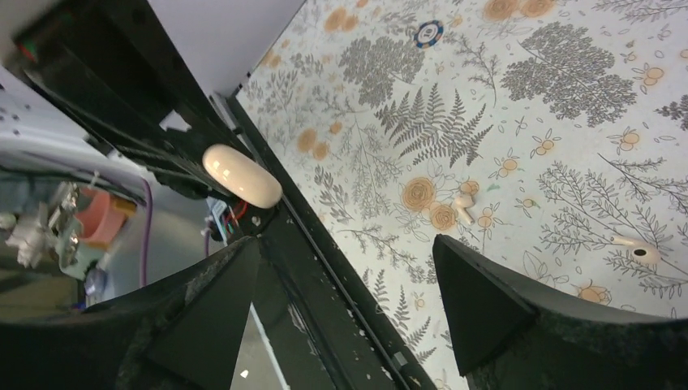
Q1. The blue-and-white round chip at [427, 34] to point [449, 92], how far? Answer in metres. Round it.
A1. 0.10 m

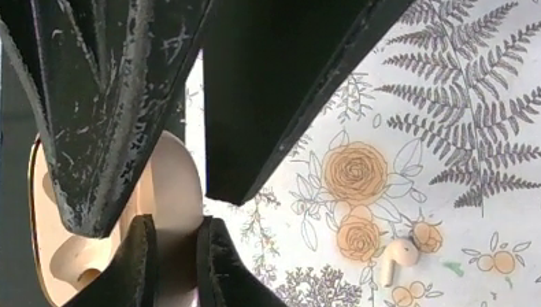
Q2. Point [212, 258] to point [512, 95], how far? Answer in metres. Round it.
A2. 0.31 m

